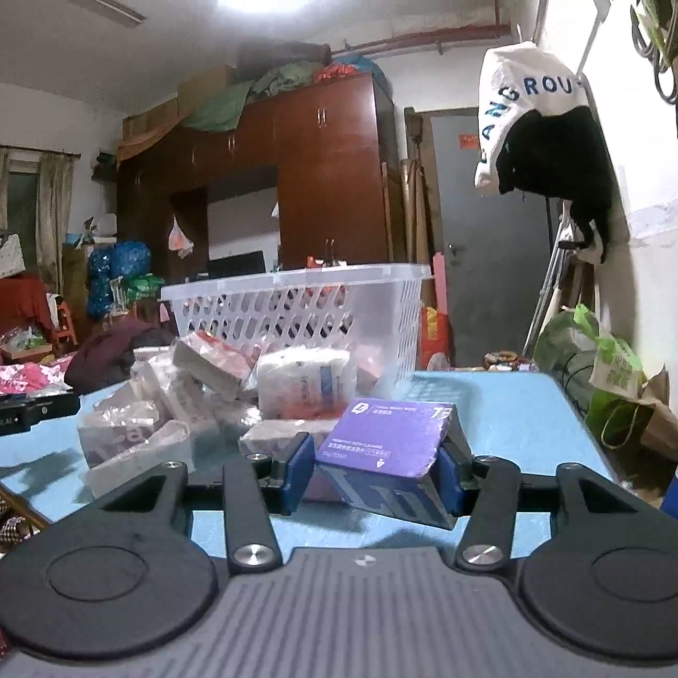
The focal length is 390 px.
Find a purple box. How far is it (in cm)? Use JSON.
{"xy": [379, 452], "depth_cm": 12.7}
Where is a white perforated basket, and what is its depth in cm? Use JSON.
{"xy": [359, 309], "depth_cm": 32.6}
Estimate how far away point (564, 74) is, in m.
1.037
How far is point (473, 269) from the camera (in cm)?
257.6
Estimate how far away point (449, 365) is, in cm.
264.2
